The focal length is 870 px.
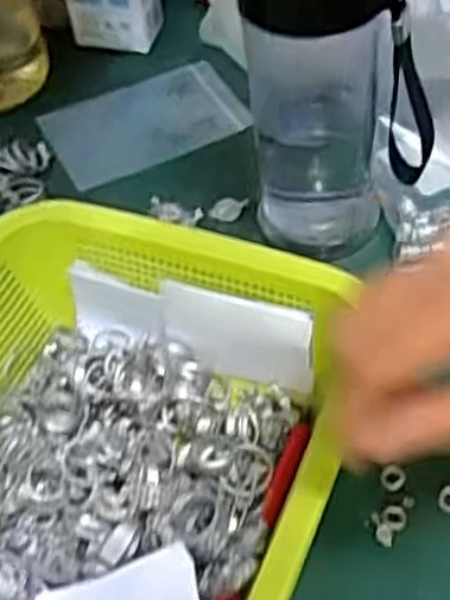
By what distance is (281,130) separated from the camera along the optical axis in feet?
1.554

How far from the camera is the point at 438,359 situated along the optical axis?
25.9 centimetres

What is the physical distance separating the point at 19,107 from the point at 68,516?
32.9 cm

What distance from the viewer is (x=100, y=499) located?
1.198 feet

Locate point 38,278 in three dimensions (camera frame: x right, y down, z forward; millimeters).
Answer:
(-89, -9, 428)

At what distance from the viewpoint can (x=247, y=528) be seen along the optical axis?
347 millimetres

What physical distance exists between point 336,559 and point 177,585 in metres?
0.084

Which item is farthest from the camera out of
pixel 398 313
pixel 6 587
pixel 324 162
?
pixel 324 162

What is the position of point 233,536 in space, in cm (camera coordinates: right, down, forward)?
(0.4, 9.5, 34.4)

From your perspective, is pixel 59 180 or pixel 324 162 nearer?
pixel 324 162

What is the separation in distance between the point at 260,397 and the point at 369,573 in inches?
3.87

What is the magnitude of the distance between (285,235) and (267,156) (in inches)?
1.75

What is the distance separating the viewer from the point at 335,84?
44.6 cm

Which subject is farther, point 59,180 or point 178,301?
point 59,180

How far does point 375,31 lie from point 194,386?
18.5 centimetres

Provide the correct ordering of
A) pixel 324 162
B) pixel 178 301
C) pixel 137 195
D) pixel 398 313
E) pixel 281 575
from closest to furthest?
pixel 398 313 < pixel 281 575 < pixel 178 301 < pixel 324 162 < pixel 137 195

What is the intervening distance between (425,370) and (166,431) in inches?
7.02

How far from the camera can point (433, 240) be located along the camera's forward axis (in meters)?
0.469

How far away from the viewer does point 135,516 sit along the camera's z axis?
1.169 ft

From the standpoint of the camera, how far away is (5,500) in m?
0.382

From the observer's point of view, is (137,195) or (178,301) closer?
(178,301)

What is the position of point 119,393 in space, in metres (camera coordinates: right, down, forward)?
(-0.049, 0.044, 0.407)

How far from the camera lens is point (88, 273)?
419 millimetres
